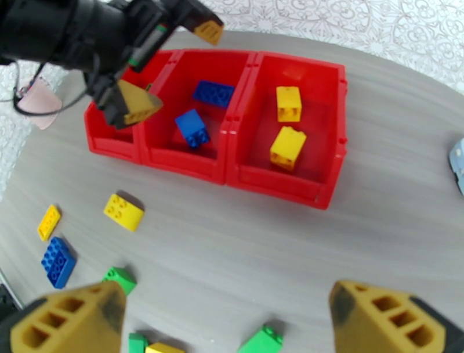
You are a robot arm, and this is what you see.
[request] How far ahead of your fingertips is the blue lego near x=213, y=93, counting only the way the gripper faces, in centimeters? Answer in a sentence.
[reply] The fingertips would draw even with the blue lego near x=213, y=93 after a forward move of 31.1 cm.
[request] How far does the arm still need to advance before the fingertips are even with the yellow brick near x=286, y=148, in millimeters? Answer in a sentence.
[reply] The approach depth from the fingertips to the yellow brick near x=286, y=148 is about 205 mm.
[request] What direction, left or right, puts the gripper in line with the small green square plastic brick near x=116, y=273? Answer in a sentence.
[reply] From the hand's current position, the small green square plastic brick near x=116, y=273 is to the left.
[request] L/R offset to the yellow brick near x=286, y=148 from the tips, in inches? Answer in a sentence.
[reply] The lateral move that lines the hand up with the yellow brick near x=286, y=148 is 2.5 in right.
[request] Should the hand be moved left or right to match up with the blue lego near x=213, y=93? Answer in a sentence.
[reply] To line up with the blue lego near x=213, y=93, the gripper must shift left.
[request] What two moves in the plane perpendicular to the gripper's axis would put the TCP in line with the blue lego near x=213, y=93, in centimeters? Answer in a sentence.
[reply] In the end effector's frame, pointing the fingers straight at the blue lego near x=213, y=93 calls for a shift of 2.7 cm left and 3.6 cm up.
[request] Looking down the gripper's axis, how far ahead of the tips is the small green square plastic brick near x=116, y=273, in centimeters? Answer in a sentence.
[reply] Only counting the approach direction, the small green square plastic brick near x=116, y=273 is forward of the fingertip plane by 12.0 cm.
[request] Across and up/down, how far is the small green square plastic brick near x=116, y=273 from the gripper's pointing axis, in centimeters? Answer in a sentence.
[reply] To center the small green square plastic brick near x=116, y=273 on the tool axis, the gripper moves 14.4 cm left and 14.1 cm down.
